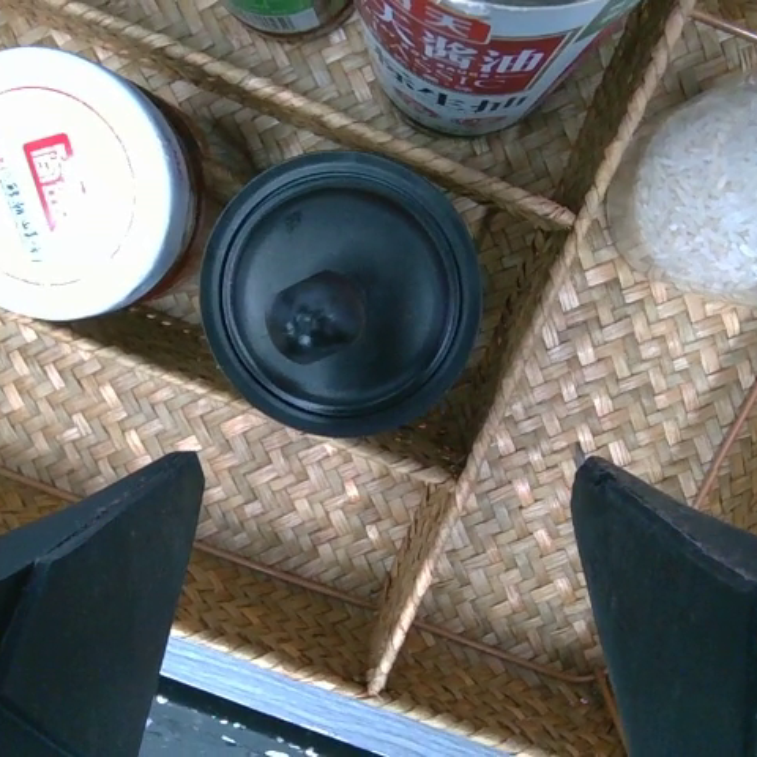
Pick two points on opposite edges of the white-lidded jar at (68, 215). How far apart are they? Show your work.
Actual size ~ 6.0 cm
Endpoints: (24, 48), (95, 314)
Size in the image = sqrt((95 - 24)**2 + (314 - 48)**2) = 275 px
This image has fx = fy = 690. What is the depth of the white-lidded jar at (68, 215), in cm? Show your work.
Depth = focal length * actual size / size in the image = 690 * 6.0 / 275 = 15.1 cm
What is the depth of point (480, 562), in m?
0.276
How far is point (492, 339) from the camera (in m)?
0.249
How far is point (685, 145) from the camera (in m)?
0.173
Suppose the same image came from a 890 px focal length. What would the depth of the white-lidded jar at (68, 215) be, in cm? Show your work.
Depth = focal length * actual size / size in the image = 890 * 6.0 / 275 = 19.4 cm
